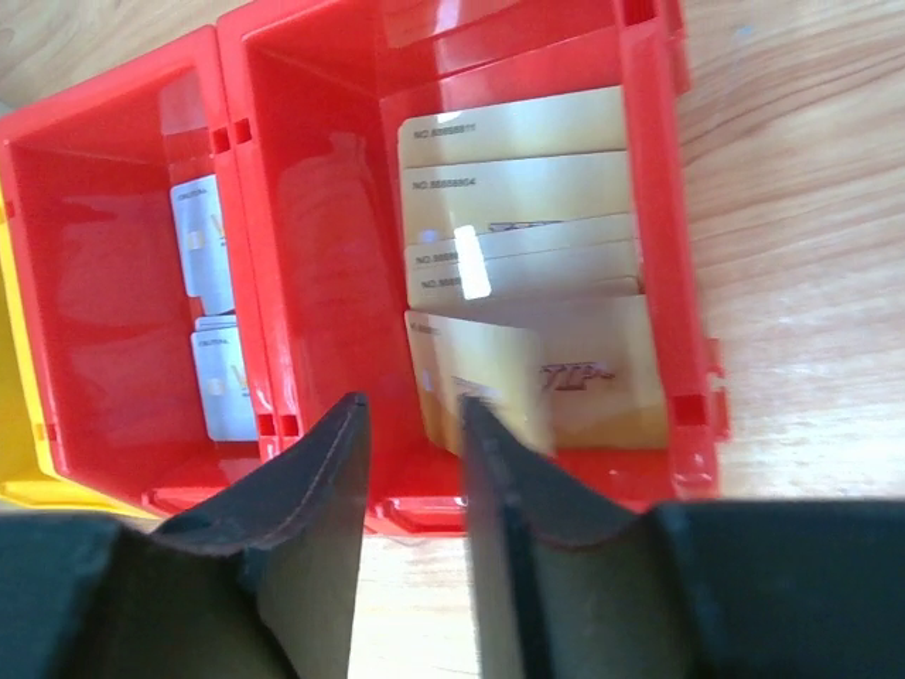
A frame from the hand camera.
[INFO] the tan-yellow credit card at (566, 123) left/right from fingers (centimetres; positive means left): -6
[INFO] the pale tan credit card at (487, 354) side-to-side offset from the fingertips (centimetres; use signs: + is left): -3
[INFO] the tan-yellow credit card at (566, 123) depth along approach from the jaw tips (centimetres): 11
[INFO] approach-axis distance from the jaw tips to the pale tan credit card at (487, 354) (centimetres): 5
